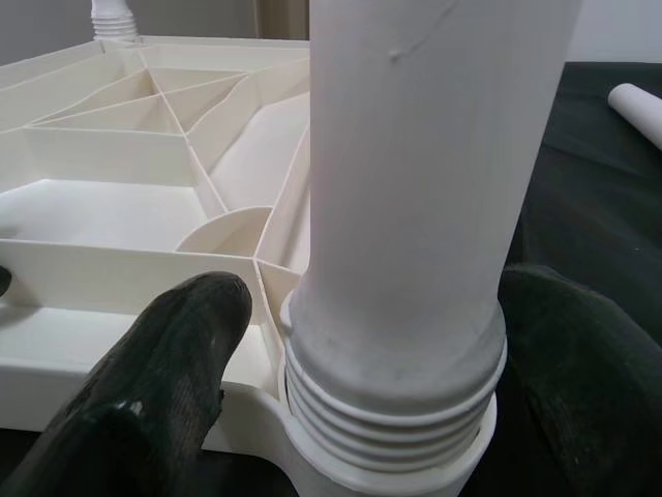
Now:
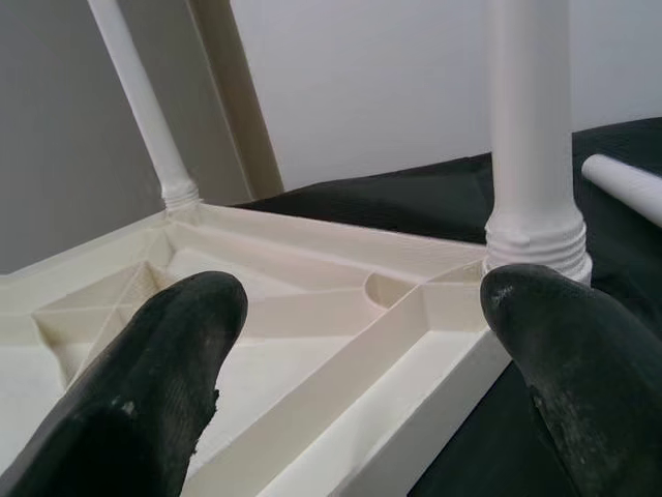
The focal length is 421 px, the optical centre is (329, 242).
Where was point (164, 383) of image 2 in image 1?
on the gripper
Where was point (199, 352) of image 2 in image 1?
on the gripper
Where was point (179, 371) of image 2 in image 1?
on the gripper
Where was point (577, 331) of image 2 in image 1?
on the gripper
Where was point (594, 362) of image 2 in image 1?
on the gripper
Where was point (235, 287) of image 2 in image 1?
on the gripper
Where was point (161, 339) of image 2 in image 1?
on the gripper
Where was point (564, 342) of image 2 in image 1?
on the gripper
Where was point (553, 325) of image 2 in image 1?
on the gripper
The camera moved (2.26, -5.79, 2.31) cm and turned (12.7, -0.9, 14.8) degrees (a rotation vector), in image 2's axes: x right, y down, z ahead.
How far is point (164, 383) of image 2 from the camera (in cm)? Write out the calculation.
Match in image 1: it moves with the camera, so can't triangulate
Estimated depth ≈ 6.5 cm
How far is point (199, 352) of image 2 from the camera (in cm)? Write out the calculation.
Match in image 1: it moves with the camera, so can't triangulate
Estimated depth ≈ 7.5 cm
